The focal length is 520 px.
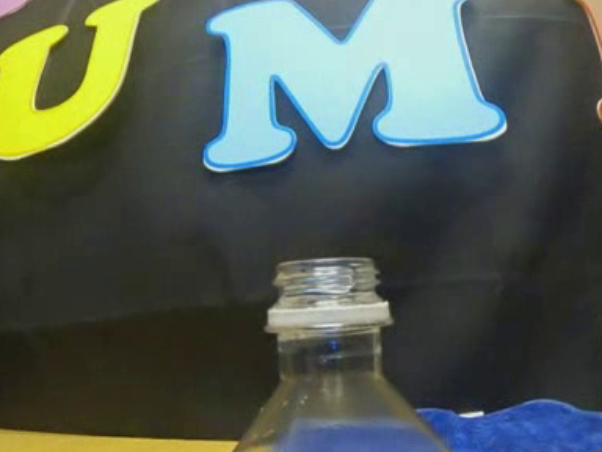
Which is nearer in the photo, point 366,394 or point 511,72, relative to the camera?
point 366,394

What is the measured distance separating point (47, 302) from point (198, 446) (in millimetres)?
306

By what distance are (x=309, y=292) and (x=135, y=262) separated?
52.1 centimetres

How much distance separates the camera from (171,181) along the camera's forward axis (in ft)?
1.940

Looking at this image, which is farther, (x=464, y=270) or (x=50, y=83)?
(x=50, y=83)

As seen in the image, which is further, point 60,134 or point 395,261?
point 60,134

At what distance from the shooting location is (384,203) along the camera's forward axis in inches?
20.72

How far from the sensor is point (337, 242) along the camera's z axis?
1.738 feet

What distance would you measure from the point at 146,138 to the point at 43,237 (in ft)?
0.682

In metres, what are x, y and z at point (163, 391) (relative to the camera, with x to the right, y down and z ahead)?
(-0.169, 0.216, 0.558)

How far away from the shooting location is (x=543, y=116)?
51.0cm

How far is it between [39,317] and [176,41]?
457 mm

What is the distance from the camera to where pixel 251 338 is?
53.7cm

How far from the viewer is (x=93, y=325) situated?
594mm

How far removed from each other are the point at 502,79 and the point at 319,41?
0.711 feet

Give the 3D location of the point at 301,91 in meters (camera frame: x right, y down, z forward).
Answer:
(-0.002, -0.180, 0.571)

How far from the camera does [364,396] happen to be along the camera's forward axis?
0.331 feet

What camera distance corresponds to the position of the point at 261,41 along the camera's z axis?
60.0 cm

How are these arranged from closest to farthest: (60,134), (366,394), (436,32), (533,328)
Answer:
(366,394) → (533,328) → (436,32) → (60,134)

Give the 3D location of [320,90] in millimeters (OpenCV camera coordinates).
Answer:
(19, -181, 566)

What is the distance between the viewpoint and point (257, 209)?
0.557 metres

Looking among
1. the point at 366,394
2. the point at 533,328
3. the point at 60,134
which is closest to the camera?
the point at 366,394

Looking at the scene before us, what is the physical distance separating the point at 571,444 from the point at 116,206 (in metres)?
0.577
